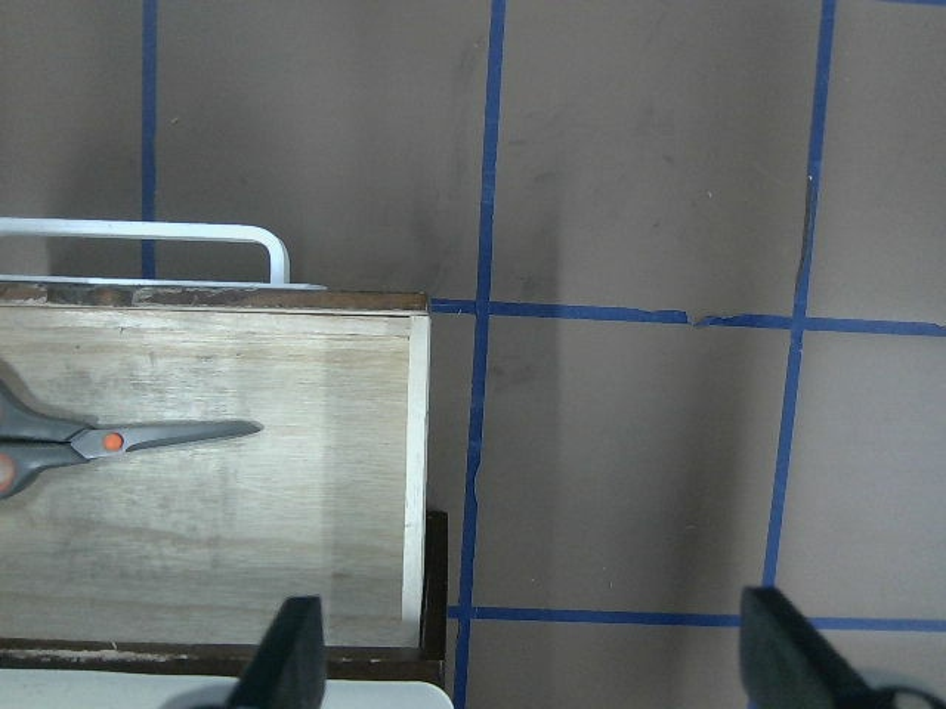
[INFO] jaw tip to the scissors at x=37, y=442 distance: 343 mm
